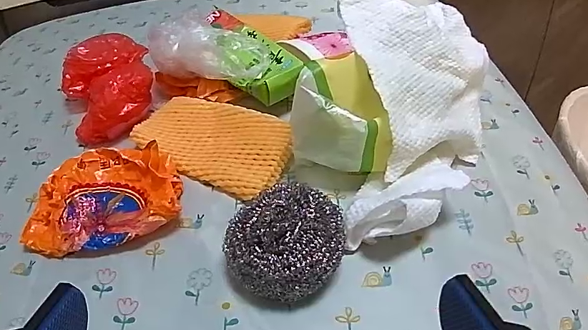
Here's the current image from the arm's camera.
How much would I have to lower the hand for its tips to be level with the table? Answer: The drop is 130mm.
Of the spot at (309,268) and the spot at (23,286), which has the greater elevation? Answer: It's the spot at (309,268).
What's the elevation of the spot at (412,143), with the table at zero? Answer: It's 51mm up.
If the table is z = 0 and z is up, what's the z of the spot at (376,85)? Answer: It's 79mm up.
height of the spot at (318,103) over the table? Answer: It's 70mm up.
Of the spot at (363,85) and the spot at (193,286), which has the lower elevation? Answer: The spot at (193,286) is lower.
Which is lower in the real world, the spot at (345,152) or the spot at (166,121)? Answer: It's the spot at (166,121).
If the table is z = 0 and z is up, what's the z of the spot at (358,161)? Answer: It's 31mm up.
